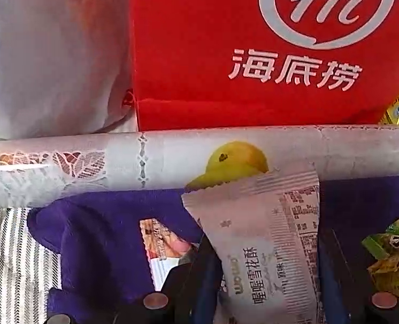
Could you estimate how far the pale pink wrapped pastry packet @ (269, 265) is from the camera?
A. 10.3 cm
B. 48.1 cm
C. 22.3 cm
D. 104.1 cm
A
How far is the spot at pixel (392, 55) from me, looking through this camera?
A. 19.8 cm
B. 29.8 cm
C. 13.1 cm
A
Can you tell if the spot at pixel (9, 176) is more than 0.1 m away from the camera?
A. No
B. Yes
B
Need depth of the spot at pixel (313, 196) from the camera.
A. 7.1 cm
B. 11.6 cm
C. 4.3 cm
B
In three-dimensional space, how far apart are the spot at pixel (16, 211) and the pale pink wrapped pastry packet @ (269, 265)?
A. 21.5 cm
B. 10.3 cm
A
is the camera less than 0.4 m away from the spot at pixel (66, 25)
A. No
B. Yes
B
